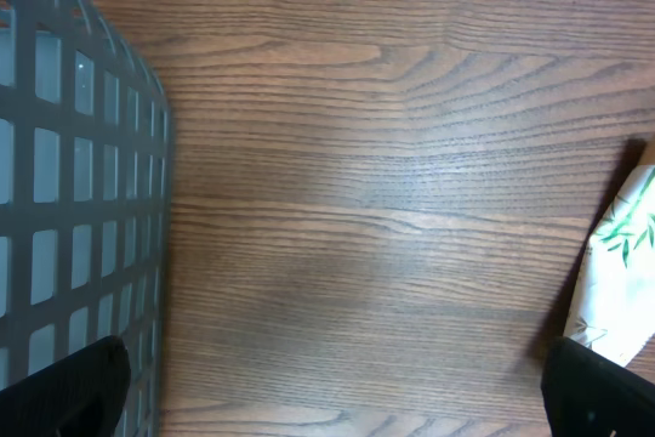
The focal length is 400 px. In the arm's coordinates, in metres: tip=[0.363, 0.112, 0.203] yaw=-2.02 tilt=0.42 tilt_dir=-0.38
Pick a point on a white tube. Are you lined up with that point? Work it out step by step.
White tube: pixel (648, 242)
Spot straight below the gripper: (335, 254)
Gap right in the image ≈ 0.214 m
Gap up in the image ≈ 0.016 m
Image right, in the arm's axes = (cos(yaw), sin(yaw)) = (cos(-2.02), sin(-2.02)) = (-0.434, -0.901)
Image up, in the arm's axes = (-sin(yaw), cos(yaw)) = (0.901, -0.434)
Move = gap right · image right + gap up · image up = 0.214 · (-0.434, -0.901) + 0.016 · (0.901, -0.434) = (-0.078, -0.200) m
New position = tip + move = (0.363, 0.112) + (-0.078, -0.200) = (0.285, -0.088) m
Distance to move = √((-0.078)² + (-0.200)²) = 0.215 m
Lined up (within 0.02 m)? 0.215 ≥ 0.02, so no
